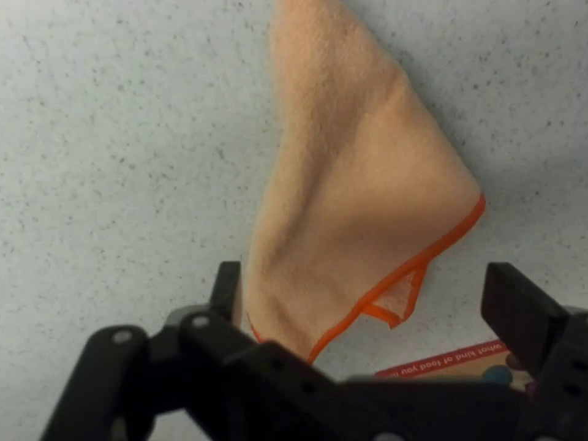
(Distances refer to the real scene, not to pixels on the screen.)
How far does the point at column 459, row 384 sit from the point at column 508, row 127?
6.9 inches
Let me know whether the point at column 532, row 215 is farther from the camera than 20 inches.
No
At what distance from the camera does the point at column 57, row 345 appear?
10.6 inches
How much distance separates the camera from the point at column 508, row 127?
9.2 inches
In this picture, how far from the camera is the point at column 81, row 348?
10.7 inches
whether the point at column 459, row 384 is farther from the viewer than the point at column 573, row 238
No
